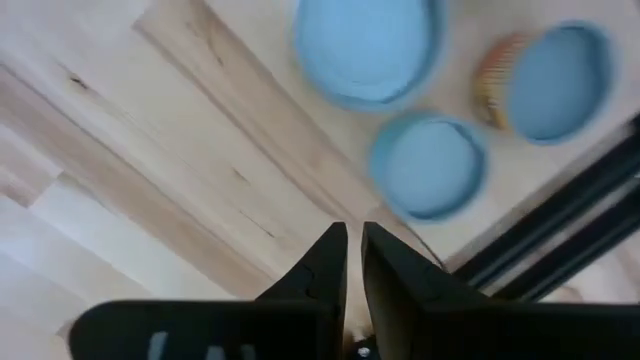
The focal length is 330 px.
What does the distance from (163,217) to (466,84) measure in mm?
233

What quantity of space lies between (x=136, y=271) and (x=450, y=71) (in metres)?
0.276

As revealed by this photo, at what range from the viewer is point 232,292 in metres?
0.284

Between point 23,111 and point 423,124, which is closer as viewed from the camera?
point 423,124

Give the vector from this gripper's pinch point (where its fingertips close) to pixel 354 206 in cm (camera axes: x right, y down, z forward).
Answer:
(1.4, 0.0, 15.9)

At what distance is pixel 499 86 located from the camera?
0.575ft

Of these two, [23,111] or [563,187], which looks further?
[563,187]

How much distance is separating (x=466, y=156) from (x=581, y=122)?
0.223 feet

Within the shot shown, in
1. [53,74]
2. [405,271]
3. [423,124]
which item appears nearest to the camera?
[405,271]

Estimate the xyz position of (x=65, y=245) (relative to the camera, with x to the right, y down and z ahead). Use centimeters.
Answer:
(-19.8, 4.7, 24.5)

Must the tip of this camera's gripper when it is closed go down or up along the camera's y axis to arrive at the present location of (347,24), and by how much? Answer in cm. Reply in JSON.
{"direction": "up", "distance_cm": 8.1}

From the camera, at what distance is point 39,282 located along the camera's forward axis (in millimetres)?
254

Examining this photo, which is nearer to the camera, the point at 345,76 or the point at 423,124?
the point at 345,76

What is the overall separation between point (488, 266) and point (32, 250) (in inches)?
14.30

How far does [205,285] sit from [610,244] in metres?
0.361

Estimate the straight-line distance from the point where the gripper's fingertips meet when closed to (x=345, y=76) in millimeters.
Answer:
67

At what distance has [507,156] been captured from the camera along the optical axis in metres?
0.217

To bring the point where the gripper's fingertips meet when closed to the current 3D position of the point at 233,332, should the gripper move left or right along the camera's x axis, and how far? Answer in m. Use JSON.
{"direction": "left", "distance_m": 0.020}

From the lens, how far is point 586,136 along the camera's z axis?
0.220m

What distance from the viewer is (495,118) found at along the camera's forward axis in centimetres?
19.7

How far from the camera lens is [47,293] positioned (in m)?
0.258

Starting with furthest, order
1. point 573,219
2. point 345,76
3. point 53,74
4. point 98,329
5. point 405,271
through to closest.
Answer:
point 573,219 → point 53,74 → point 345,76 → point 405,271 → point 98,329

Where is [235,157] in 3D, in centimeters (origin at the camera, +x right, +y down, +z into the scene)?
(-6.6, -2.0, 23.9)

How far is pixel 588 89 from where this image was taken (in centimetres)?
18.3

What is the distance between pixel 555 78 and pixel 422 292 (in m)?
0.180

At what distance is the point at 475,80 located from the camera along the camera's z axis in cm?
19.4

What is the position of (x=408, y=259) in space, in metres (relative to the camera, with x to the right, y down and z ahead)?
(0.020, 0.018, 0.077)
